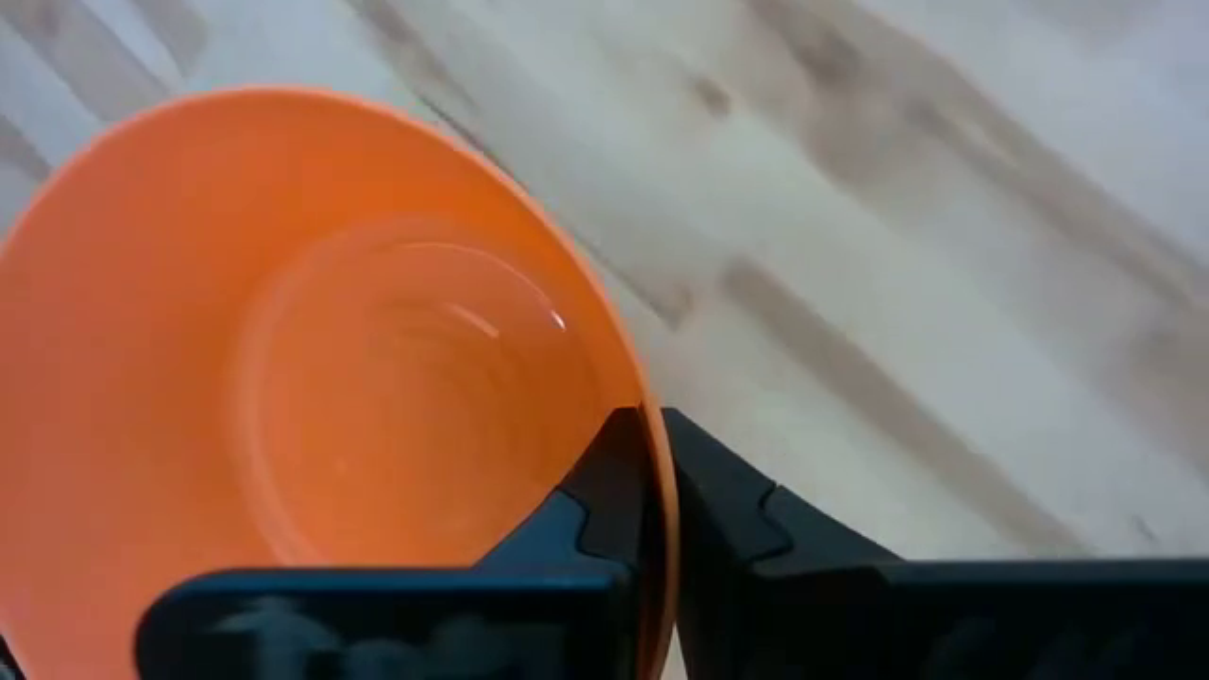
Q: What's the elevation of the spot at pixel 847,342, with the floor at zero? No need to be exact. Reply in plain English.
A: It's 0 mm up.
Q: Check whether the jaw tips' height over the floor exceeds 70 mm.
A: Yes
